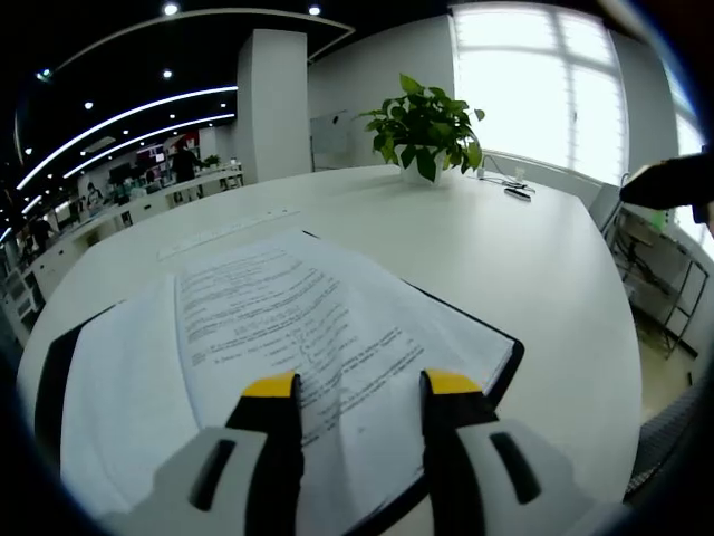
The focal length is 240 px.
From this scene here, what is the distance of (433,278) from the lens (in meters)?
0.223

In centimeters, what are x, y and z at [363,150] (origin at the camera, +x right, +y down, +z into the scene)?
(4.4, -150.3, 274.1)

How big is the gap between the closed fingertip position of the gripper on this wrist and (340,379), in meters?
0.014

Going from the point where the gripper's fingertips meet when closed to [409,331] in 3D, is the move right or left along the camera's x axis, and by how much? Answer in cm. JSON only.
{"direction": "right", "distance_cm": 2.9}

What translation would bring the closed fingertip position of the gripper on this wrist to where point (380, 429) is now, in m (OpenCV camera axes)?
(0.006, 0.015, -0.027)

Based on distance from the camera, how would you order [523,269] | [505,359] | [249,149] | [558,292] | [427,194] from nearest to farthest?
[505,359]
[558,292]
[523,269]
[427,194]
[249,149]

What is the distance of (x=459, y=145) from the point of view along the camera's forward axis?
619 mm

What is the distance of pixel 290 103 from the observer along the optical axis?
2183mm

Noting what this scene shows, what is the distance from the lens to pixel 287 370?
4.80 inches

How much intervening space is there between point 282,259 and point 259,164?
8.379ft

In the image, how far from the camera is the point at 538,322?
157 mm

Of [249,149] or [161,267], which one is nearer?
[161,267]

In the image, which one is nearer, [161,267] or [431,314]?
[431,314]

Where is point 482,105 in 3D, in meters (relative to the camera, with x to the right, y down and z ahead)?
(1.150, -1.519, 1.585)

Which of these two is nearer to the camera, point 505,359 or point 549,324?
point 505,359

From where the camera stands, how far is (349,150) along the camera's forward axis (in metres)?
2.890

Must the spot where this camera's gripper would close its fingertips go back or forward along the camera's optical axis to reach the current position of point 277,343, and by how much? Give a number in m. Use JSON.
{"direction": "forward", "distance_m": 0.025}

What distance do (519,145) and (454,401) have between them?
7.579ft

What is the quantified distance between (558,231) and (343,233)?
446 millimetres

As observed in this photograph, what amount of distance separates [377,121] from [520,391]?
78.9cm

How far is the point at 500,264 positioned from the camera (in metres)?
0.247

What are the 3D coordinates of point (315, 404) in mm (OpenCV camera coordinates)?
(-22, 69, 103)

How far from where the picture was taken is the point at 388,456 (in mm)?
76

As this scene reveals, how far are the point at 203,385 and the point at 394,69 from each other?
3.110 metres

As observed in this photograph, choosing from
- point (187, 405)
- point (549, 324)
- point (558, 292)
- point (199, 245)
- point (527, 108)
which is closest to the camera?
point (187, 405)

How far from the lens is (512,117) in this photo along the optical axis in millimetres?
1437

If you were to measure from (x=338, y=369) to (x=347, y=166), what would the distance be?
10.704 feet
